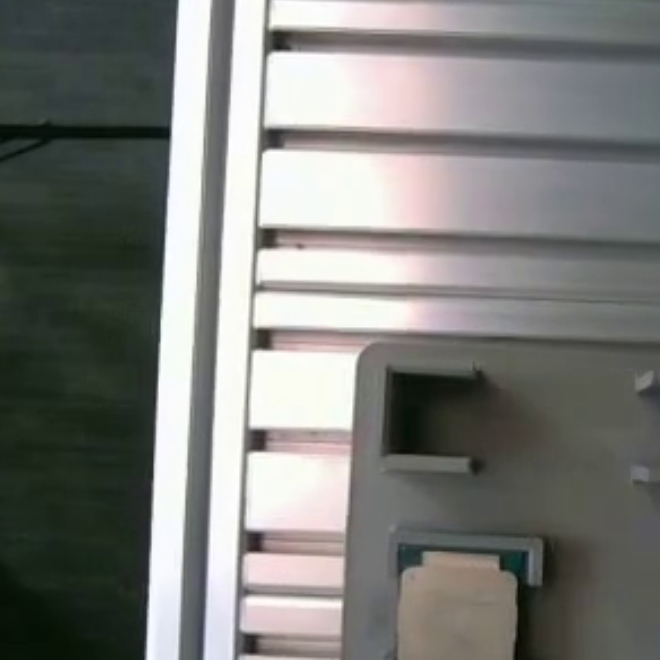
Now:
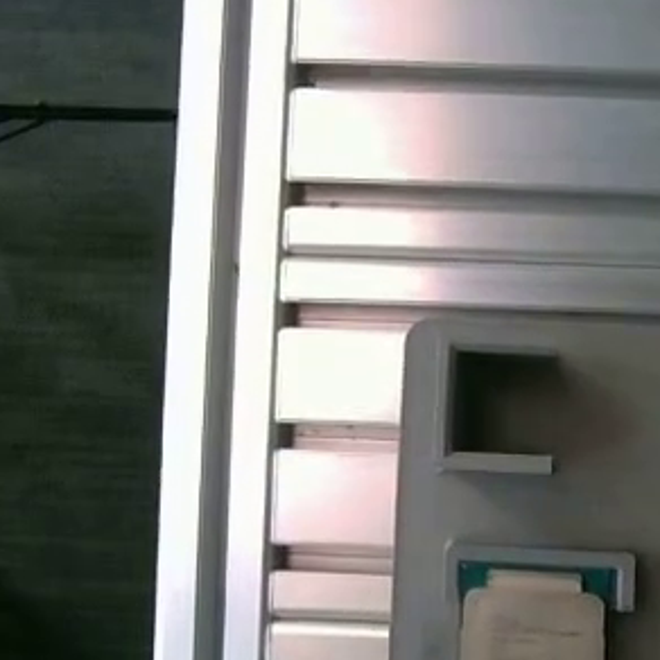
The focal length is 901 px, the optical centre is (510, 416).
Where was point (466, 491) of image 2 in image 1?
[405, 487]
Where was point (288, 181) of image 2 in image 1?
[260, 228]
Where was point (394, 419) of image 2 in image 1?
[348, 426]
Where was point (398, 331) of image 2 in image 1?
[353, 352]
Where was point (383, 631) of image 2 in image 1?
[338, 603]
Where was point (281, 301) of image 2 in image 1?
[254, 328]
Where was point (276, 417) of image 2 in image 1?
[250, 424]
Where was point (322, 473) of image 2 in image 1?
[289, 471]
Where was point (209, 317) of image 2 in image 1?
[194, 341]
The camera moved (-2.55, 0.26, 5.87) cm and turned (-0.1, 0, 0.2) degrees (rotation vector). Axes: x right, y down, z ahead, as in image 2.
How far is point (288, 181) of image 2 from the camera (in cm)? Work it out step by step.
In image 1: (260, 228)
Lens distortion: small
With the camera's turn undone = (260, 228) rotated by (0.1, 0, -0.2) degrees = (259, 227)
Disparity in y = 227 − 181 = 46 px
Pixels from centre = 227 − 416 = -189 px
Depth = (focal length × move down − pixels from centre × move ahead) / disparity = (901 × 0.26 − (-189) × 5.87) / 46 = (234.26 − (-1109.43)) / 46 = 1343.69 / 46 = 29.2 cm
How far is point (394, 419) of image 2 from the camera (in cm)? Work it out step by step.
In image 1: (348, 426)
Lens distortion: small
With the camera's turn undone = (348, 426) rotated by (0.1, 0, -0.2) degrees = (348, 425)
Disparity in x = 348 − 394 = -46 px
Pixels from centre = 348 − 510 = -162 px
Depth = (focal length × move right − pixels from centre × move ahead) / disparity = (901 × (-2.55) − (-162) × 5.87) / (-46) = (-2297.55 − (-950.94)) / (-46) = -1346.61 / (-46) = 29.3 cm
